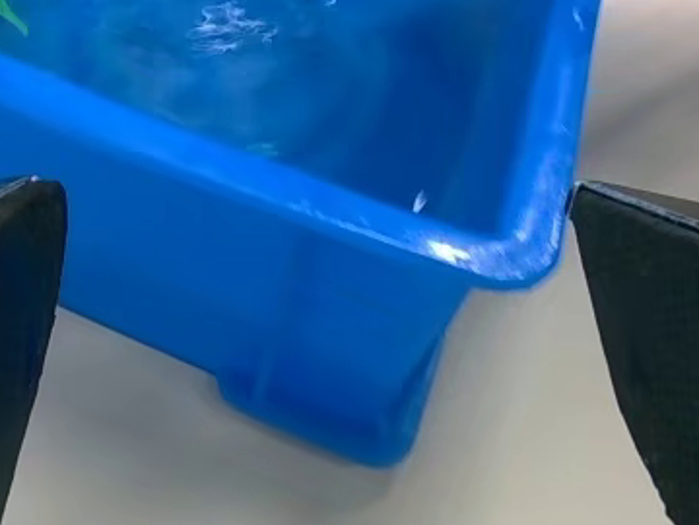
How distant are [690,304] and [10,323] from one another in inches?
2.60

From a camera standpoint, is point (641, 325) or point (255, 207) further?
point (255, 207)

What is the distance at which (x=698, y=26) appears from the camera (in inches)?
13.89

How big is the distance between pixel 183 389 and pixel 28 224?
4.35 inches

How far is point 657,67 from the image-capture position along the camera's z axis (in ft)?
1.062

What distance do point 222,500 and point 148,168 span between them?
0.085m

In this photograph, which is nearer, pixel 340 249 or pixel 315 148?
pixel 340 249

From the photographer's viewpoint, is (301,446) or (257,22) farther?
(257,22)

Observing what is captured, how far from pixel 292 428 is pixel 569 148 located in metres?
0.087

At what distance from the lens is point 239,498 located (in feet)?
0.568

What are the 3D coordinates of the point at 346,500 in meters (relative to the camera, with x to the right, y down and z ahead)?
(-0.001, 0.055, 0.179)

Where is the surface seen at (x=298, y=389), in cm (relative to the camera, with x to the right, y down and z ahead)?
(-1.2, 2.9, 17.7)

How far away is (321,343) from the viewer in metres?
0.158

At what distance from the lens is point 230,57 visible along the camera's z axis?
0.225 meters

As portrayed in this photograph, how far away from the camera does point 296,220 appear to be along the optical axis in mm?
123

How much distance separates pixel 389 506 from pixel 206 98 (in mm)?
119

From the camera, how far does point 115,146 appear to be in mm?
121

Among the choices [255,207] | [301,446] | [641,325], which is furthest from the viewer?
[301,446]

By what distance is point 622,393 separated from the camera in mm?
92

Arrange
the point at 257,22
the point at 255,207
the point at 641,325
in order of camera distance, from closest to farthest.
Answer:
the point at 641,325 → the point at 255,207 → the point at 257,22

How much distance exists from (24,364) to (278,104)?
154 mm

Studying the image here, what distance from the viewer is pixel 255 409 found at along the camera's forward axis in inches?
7.10

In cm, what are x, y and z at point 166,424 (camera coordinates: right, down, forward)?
(-4.3, 3.8, 17.8)
